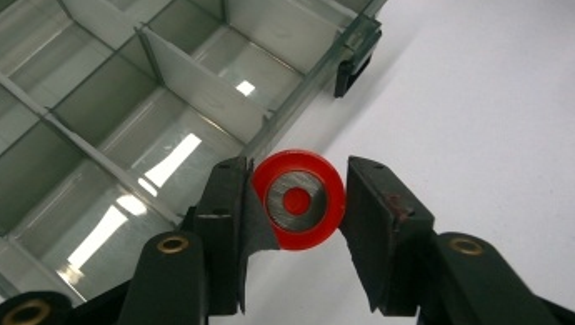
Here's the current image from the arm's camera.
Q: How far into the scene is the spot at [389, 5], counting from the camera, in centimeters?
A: Around 21.0 cm
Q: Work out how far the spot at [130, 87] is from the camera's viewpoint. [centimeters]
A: Around 15.3 cm
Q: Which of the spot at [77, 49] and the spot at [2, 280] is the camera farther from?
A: The spot at [77, 49]
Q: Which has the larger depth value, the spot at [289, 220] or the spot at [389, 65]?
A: The spot at [389, 65]
